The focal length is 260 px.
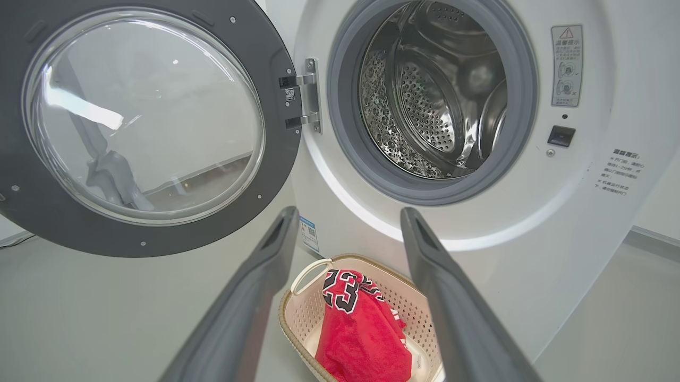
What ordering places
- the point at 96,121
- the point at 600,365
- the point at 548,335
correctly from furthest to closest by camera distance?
1. the point at 600,365
2. the point at 548,335
3. the point at 96,121

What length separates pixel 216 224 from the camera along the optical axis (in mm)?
447

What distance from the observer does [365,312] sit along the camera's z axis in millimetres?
415

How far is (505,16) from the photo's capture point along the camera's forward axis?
250 mm

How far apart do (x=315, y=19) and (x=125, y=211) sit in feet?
1.27

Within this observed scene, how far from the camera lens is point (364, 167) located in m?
0.48

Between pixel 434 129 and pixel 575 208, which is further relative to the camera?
pixel 434 129

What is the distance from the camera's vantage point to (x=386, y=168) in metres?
0.50

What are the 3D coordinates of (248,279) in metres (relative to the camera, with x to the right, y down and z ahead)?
(-0.023, 0.023, 0.068)

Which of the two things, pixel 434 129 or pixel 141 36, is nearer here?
pixel 141 36

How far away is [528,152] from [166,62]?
0.43m

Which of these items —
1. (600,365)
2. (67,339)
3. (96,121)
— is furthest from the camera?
(67,339)

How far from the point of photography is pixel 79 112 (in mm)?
278

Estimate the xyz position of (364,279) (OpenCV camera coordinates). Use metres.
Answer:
(0.045, 0.149, 0.432)

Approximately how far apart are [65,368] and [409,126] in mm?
956

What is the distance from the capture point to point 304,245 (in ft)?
2.41

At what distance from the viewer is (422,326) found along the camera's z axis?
48.1cm

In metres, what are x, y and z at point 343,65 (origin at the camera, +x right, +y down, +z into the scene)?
(0.010, -0.200, 0.418)

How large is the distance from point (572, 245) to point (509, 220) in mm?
71

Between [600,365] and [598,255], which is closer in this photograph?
[598,255]

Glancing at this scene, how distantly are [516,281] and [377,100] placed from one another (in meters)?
0.50

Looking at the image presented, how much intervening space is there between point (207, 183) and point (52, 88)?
0.19 metres

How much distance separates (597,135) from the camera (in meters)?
0.24
